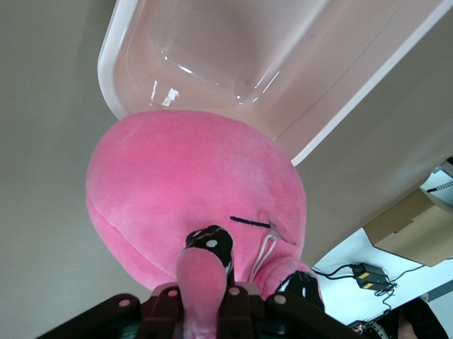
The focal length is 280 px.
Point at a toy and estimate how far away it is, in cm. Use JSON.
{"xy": [195, 198], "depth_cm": 16.8}
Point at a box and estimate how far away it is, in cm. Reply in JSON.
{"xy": [414, 231], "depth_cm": 63.5}
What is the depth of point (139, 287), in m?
0.752
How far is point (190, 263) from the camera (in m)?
0.118
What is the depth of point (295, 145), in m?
0.342
